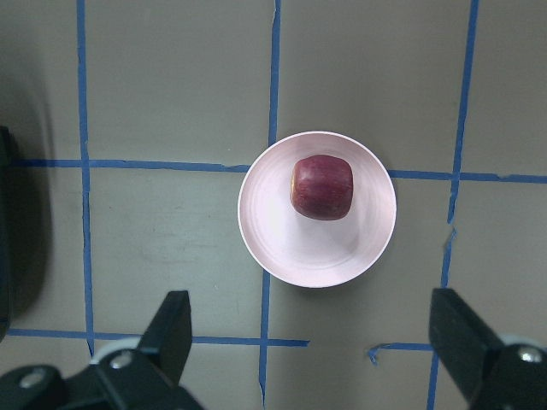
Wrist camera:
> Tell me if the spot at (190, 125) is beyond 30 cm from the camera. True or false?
true
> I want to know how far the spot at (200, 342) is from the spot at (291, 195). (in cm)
about 24.9 cm
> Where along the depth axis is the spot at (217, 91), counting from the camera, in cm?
about 50.0 cm
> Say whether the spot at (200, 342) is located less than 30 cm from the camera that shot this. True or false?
false
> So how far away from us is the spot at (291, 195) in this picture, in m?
about 0.469 m
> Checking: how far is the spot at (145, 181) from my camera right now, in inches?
about 20.3 in
